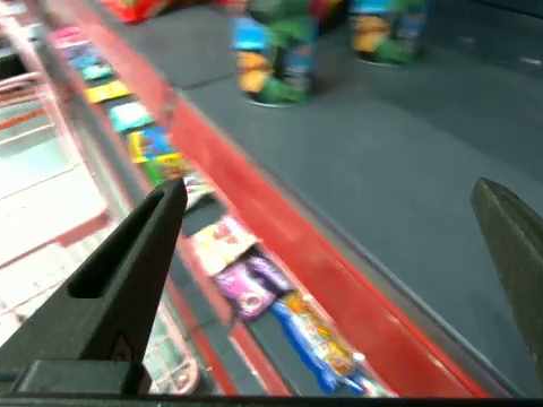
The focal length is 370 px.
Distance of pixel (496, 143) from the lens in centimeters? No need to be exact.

As far as I can tell, pixel (496, 143) is 28 cm from the camera.

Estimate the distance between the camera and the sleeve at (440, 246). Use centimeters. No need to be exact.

No sleeve in view, so I can't say.

